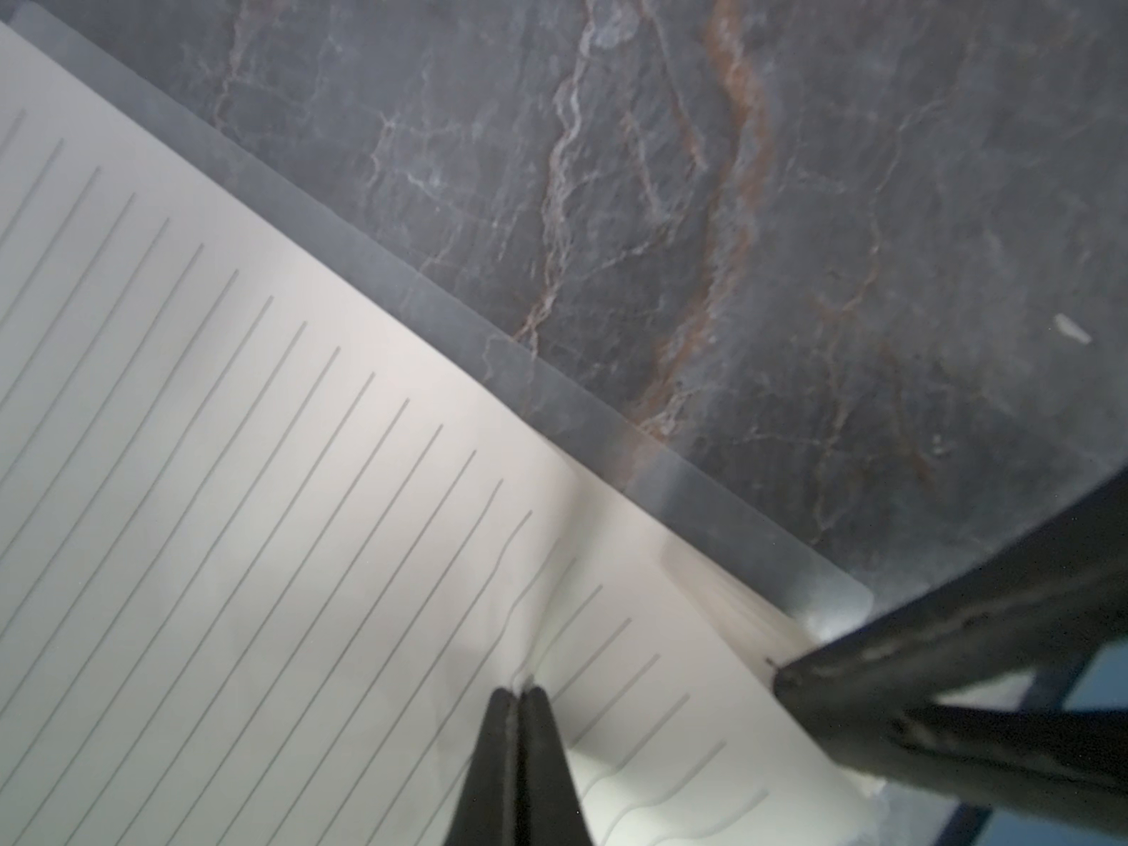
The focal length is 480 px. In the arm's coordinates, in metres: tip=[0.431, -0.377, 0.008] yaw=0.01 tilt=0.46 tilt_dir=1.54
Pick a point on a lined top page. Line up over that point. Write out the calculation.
Lined top page: at (211, 482)
Where the gripper would land: (519, 693)
Offset right in the picture ≈ -0.064 m
Offset up in the picture ≈ 0.041 m
Picture right, in the arm's axes = (cos(yaw), sin(yaw)) = (cos(0.01), sin(0.01)) = (1.000, 0.010)
Picture up, in the arm's axes = (-sin(yaw), cos(yaw)) = (-0.010, 1.000)
Move = offset right · picture right + offset up · picture up = -0.064 · (1.000, 0.010) + 0.041 · (-0.010, 1.000) = (-0.064, 0.040) m
Target = tip + move = (0.431, -0.377) + (-0.064, 0.040) = (0.367, -0.337) m
Distance to move = √((-0.064)² + 0.040²) = 0.075 m
Lined up already (within 0.02 m)? 0.075 ≥ 0.02, so no
